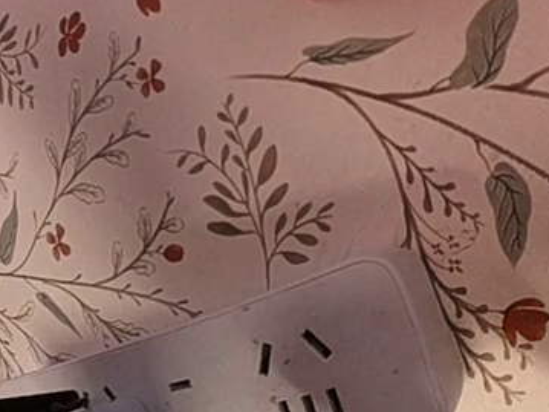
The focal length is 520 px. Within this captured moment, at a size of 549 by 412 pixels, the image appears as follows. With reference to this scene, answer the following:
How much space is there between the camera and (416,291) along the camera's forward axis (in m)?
0.109

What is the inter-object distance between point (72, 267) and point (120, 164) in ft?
0.155

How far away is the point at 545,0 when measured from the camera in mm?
104

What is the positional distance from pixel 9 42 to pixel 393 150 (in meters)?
0.167

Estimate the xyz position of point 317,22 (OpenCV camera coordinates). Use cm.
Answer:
(1.2, -4.8, 13.1)

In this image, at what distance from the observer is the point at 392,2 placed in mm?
122

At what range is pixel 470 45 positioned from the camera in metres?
0.114

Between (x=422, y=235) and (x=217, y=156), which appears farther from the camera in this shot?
(x=217, y=156)

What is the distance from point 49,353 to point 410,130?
0.549 feet

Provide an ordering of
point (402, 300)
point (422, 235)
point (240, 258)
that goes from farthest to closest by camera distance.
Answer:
point (240, 258), point (422, 235), point (402, 300)

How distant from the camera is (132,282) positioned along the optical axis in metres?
0.171

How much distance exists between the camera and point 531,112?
0.358 ft

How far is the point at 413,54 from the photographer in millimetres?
121

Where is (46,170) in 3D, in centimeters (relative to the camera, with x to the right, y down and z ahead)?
(-8.8, -1.4, 18.8)

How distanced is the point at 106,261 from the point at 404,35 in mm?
122

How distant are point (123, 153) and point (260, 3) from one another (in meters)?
0.067

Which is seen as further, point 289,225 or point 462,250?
point 289,225

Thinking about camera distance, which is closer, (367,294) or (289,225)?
(367,294)

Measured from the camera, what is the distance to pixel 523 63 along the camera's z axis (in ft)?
0.356

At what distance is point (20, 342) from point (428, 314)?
0.180 metres

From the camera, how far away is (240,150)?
146 millimetres

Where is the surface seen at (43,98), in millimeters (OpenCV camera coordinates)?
(-89, -42, 186)

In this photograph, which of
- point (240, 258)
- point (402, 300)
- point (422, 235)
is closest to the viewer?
point (402, 300)
